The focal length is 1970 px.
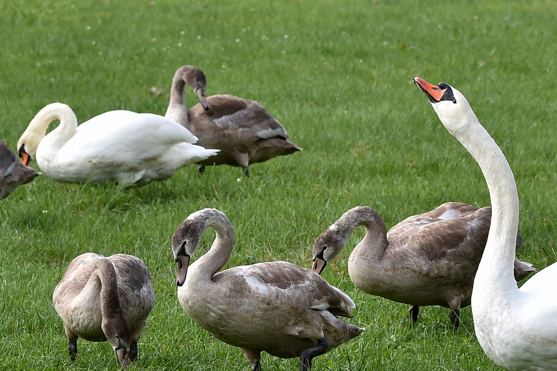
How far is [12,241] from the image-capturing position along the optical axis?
15.2 m

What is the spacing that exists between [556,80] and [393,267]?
1657cm

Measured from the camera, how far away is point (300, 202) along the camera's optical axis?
55.4 ft

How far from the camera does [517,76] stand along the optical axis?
28.3 metres

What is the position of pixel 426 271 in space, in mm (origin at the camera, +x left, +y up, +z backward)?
(-875, -507, -11605)

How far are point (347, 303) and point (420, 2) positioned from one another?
2862 centimetres

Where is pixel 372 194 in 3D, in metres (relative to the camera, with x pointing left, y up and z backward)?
(-0.84, -0.08, -17.46)

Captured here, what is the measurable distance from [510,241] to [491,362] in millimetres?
2338

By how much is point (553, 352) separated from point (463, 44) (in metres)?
23.3

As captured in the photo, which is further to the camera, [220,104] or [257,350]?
[220,104]

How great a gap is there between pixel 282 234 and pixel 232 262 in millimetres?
1304

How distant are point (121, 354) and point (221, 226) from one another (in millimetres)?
887

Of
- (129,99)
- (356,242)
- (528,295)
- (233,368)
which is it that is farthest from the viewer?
(129,99)

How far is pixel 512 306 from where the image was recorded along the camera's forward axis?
29.0 ft

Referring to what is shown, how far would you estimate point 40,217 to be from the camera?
1654 centimetres

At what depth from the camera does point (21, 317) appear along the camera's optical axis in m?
12.2

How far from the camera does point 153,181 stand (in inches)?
734

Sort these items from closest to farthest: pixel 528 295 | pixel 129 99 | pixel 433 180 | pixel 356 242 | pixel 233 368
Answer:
1. pixel 528 295
2. pixel 233 368
3. pixel 356 242
4. pixel 433 180
5. pixel 129 99

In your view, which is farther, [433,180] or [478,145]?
[433,180]

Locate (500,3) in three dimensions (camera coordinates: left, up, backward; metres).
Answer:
(-4.40, 3.59, -38.85)

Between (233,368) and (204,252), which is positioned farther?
(204,252)

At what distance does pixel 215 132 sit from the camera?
19.1 meters

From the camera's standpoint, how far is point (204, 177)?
19.7 metres
